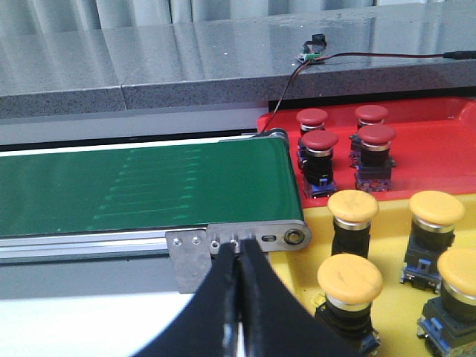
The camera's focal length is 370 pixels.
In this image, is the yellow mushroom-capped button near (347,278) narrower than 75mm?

yes

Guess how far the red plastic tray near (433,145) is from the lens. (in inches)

19.9in

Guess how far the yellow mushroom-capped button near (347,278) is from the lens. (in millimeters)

222mm

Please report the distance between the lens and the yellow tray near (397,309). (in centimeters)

28.8cm

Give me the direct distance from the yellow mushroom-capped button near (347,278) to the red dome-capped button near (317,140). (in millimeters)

189mm

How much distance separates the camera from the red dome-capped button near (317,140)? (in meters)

0.384m

